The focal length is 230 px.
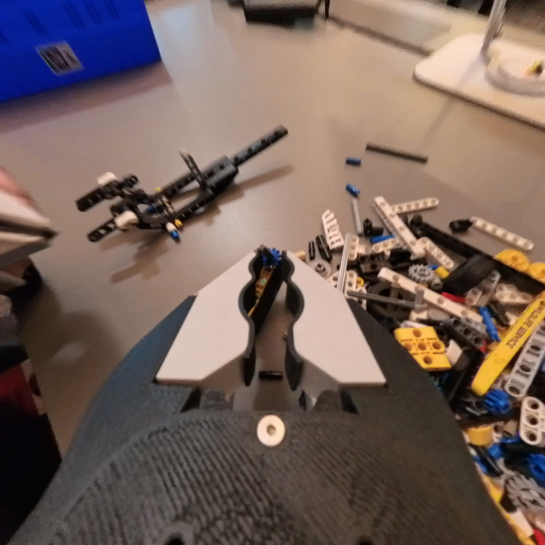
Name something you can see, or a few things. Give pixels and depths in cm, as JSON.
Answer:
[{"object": "blue gear", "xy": [270, 256], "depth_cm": 13.8}]

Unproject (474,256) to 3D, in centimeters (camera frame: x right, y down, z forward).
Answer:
(13.9, -1.1, 15.7)

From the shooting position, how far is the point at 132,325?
174 millimetres

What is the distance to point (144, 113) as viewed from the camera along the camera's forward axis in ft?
0.994

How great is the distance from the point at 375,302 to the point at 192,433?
0.476ft

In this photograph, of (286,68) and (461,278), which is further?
(286,68)

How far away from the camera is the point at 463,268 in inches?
6.11

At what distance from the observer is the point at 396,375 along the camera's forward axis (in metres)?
0.065

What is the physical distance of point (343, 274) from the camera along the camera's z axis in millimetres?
173

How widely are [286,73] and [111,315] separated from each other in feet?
1.275

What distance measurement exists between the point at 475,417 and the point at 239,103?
38.8cm

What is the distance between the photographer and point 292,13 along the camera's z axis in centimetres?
39.0

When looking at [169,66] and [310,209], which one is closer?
[310,209]

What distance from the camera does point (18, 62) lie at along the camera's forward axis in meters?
0.304

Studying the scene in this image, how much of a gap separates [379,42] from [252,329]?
0.516 metres

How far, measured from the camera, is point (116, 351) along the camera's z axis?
0.543 ft

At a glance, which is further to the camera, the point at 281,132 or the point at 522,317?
the point at 281,132

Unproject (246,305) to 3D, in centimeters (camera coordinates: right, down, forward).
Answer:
(-1.1, 1.5, 10.0)
